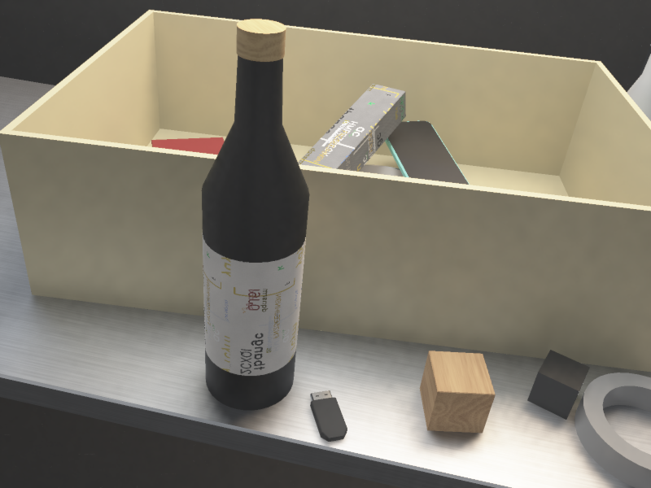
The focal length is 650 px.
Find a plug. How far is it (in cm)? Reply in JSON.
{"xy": [328, 416], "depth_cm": 52.5}
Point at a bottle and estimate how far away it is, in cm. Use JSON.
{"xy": [254, 235], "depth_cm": 43.7}
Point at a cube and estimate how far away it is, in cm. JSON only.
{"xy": [557, 384], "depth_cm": 54.4}
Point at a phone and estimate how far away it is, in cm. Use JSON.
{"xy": [423, 154], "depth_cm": 82.5}
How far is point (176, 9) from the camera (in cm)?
117.2
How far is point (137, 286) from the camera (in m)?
0.610
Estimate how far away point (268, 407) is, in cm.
53.7
